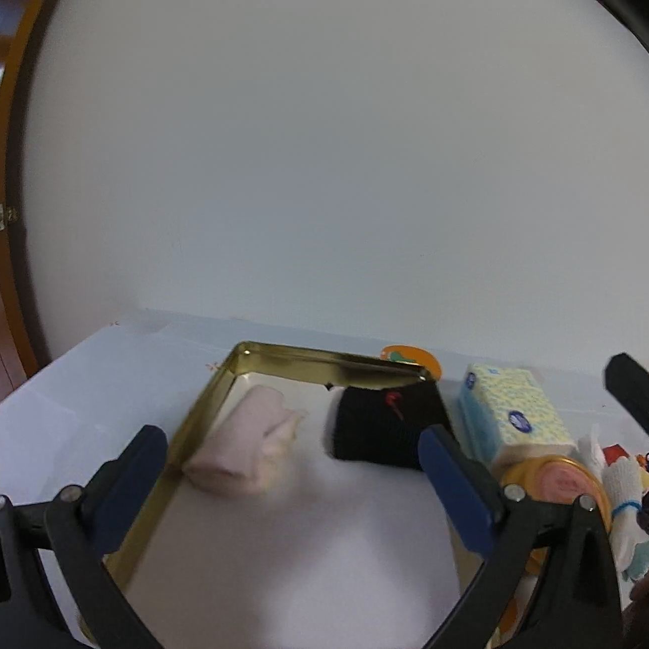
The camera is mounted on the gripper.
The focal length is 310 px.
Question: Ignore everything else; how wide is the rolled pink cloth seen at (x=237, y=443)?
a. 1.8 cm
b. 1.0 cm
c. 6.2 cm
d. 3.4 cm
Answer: c

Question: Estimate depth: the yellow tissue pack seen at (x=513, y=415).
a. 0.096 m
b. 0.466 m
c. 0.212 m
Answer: c

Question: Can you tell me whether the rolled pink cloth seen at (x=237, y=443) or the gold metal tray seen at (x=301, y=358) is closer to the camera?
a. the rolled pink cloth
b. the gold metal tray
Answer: a

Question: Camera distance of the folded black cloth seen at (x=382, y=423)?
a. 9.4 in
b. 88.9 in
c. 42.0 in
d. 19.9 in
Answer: a

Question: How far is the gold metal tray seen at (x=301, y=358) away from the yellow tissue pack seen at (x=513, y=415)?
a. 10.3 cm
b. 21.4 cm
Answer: b

